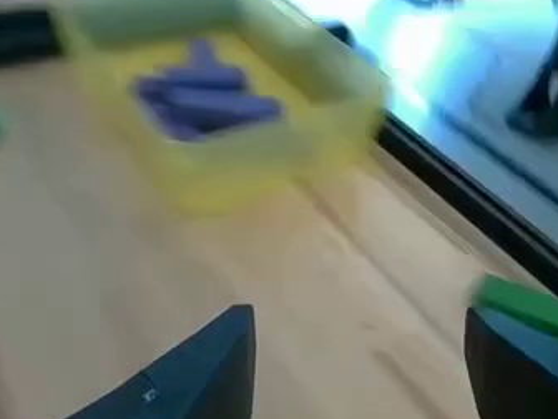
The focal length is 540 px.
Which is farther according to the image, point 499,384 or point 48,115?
point 48,115

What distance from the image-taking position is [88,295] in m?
0.323

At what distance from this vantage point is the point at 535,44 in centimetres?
284.1

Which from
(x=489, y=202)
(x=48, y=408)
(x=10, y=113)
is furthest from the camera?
(x=10, y=113)

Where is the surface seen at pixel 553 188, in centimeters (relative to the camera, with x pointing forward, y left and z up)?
(191.7, -101.3, 7.7)

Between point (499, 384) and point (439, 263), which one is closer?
point (499, 384)

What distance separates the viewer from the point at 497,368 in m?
0.088

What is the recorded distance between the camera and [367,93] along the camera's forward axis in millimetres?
406

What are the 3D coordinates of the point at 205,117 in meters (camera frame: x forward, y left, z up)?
(0.429, 0.056, 0.071)

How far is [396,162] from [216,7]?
0.267m

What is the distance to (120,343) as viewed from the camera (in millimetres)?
301

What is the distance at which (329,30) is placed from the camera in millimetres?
520

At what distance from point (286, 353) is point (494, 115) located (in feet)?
7.250

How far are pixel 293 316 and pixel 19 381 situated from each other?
0.149 meters

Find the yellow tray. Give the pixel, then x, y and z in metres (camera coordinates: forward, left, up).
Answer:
[278,152], at (0.381, -0.001, 0.040)

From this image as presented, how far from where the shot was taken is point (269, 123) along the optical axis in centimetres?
35.9

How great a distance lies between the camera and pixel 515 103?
7.647 feet

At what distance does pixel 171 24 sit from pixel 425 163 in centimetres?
29.6
